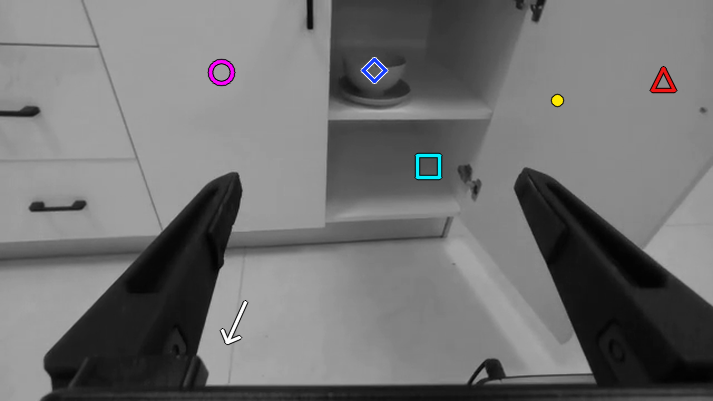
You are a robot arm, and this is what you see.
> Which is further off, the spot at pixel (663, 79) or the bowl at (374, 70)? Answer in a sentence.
When the spot at pixel (663, 79) and the bowl at (374, 70) are compared by camera distance, the farther is the bowl at (374, 70).
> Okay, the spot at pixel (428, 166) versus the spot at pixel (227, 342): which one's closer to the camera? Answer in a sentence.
Between the spot at pixel (428, 166) and the spot at pixel (227, 342), the one that comes first in depth is the spot at pixel (227, 342).
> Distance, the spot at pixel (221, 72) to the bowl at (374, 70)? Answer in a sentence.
In the real scene, the spot at pixel (221, 72) and the bowl at (374, 70) are separated by 318 millimeters, point to point.
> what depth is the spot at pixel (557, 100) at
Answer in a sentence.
The z-distance from the camera to the spot at pixel (557, 100) is 665 millimeters.
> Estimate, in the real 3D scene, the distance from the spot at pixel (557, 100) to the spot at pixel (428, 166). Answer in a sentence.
From the spot at pixel (557, 100) to the spot at pixel (428, 166) it is 491 millimeters.
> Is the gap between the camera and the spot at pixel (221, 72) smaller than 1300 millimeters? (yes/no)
Yes.
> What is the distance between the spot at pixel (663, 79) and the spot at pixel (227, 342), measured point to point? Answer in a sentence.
Measured in 3D, the distance from the spot at pixel (663, 79) to the spot at pixel (227, 342) is 898 millimeters.
